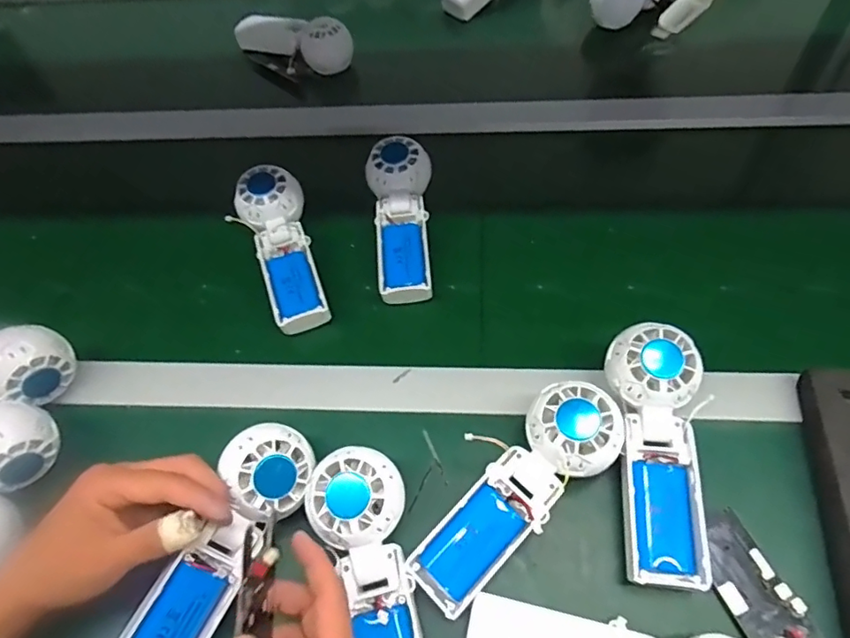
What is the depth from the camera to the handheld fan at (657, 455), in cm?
37.2
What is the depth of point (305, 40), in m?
0.68
